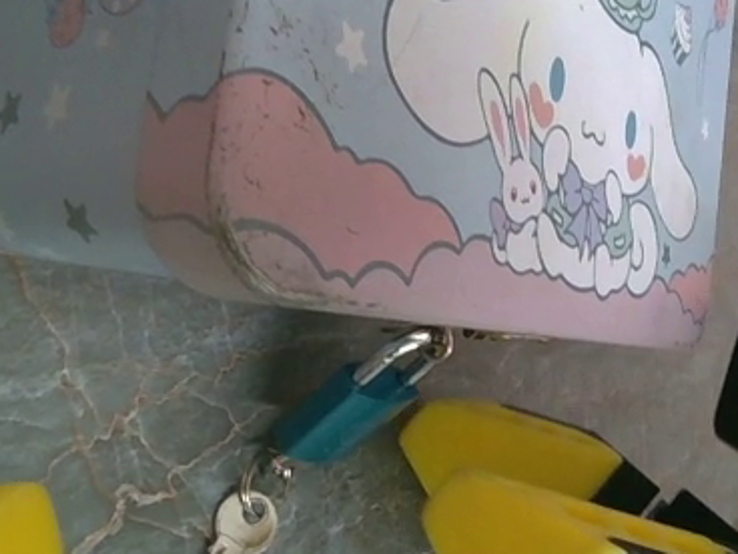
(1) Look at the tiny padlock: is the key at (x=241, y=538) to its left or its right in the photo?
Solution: left
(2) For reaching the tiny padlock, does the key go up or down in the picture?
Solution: up
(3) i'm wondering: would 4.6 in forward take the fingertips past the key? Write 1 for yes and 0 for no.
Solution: 1
